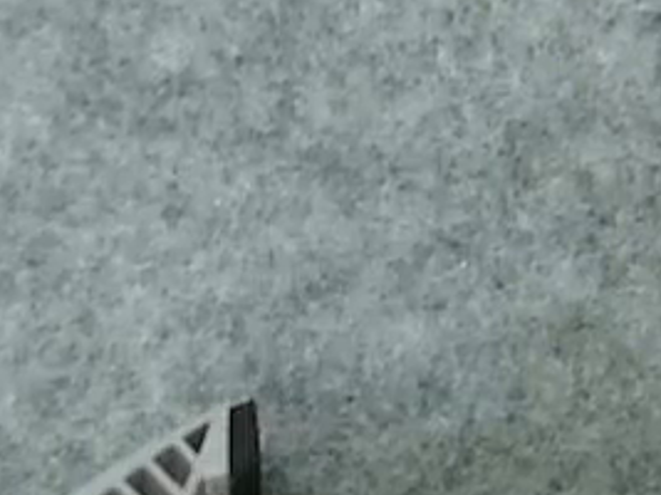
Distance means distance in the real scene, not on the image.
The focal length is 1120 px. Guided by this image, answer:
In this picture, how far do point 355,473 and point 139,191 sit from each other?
4.2cm

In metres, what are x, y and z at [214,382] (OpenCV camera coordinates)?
(-0.014, 0.016, 0.133)

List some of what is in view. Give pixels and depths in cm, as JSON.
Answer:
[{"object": "grey felt", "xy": [159, 53], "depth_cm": 13.4}]

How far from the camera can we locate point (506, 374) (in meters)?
0.136

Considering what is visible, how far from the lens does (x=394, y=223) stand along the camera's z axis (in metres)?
0.136

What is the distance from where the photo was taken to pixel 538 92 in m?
0.138

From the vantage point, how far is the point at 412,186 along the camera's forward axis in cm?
13.6

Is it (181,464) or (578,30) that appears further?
(578,30)

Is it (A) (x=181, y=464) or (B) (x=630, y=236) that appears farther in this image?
(B) (x=630, y=236)

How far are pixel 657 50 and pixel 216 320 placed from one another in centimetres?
6.3

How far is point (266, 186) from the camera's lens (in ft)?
0.442

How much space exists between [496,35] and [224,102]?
3.4 cm

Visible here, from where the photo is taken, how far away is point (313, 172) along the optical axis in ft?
0.444

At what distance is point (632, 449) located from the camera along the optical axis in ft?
0.450

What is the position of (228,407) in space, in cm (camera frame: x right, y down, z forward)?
(-1.1, 1.8, 12.6)

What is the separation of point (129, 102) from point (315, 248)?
0.028m

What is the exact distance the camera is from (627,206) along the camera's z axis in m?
0.139
